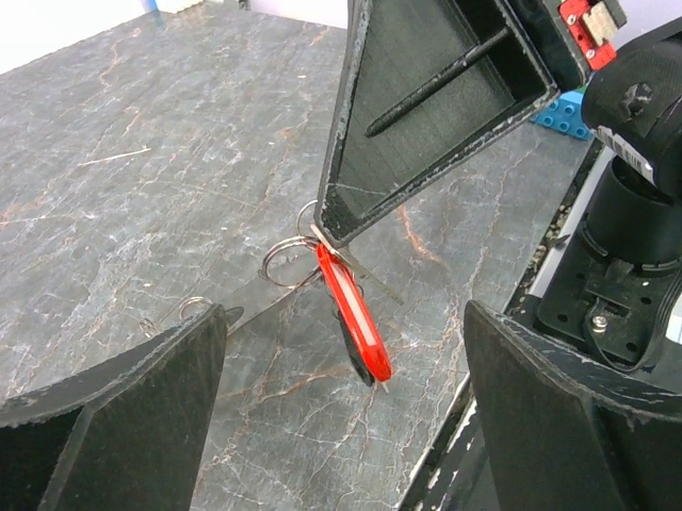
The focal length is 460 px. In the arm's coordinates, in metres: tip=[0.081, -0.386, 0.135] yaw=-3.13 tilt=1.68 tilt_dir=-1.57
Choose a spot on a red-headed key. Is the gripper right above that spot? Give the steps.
Red-headed key: pixel (338, 276)
Spot straight below the gripper: (344, 314)
Gap right in the picture ≈ -0.002 m
Gap up in the picture ≈ 0.010 m
Picture right, in the arm's axes = (cos(yaw), sin(yaw)) = (cos(-3.13), sin(-3.13)) = (-1.000, -0.012)
Picture up, in the arm's axes = (-sin(yaw), cos(yaw)) = (0.012, -1.000)
Move = gap right × picture right + gap up × picture up = -0.002 × (-1.000, -0.012) + 0.010 × (0.012, -1.000) = (0.002, -0.010) m
Goal = tip + move = (0.081, -0.386) + (0.002, -0.010) = (0.083, -0.396) m
Distance to move = √(0.002² + (-0.010)²) = 0.010 m
Lined up (within 0.02 m)? 0.010 < 0.02, so yes
